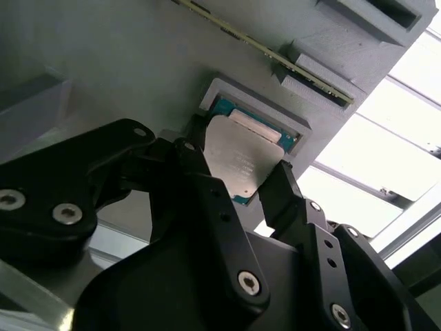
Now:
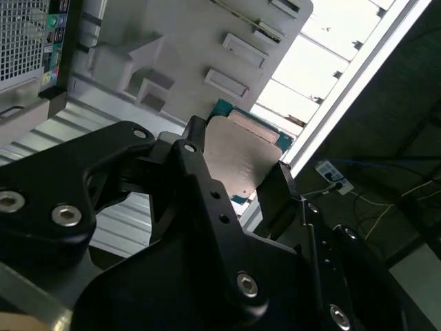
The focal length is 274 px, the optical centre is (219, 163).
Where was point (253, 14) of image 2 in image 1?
[276, 31]
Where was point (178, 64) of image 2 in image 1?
hidden
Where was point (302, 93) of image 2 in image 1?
[370, 188]
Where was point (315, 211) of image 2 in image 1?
on the gripper
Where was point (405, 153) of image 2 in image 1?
hidden
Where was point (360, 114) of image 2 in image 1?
hidden
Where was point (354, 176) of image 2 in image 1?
hidden
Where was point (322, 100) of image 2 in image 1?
[409, 201]
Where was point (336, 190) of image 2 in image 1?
hidden
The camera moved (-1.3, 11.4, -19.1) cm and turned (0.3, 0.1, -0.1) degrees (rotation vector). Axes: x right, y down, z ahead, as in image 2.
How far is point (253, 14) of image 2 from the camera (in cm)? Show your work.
Same point in image 1: (276, 31)
Lens distortion: small
Without the rotation = (276, 31) rotated by (-0.3, -0.1, 0.1) degrees = (276, 33)
Disparity in x = 276 − 253 = 23 px
Pixels from centre = 276 − 219 = 57 px
Depth = (focal length × move right − pixels from centre × move ahead) ÷ disparity = (274 × (-1.3) − 57 × (-19.1)) ÷ 23 = (-356.2 − (-1088.7)) ÷ 23 = 732.5 ÷ 23 = 31.8 cm
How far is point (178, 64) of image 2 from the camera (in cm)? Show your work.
Same point in image 1: hidden, so can't triangulate
Estimated depth ≈ 35.4 cm
